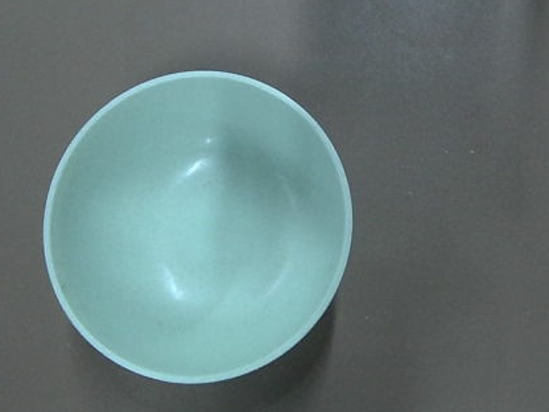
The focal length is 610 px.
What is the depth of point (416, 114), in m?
0.319
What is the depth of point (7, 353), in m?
0.313
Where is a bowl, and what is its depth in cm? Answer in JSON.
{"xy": [198, 210], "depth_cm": 31.4}
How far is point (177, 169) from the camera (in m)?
0.314
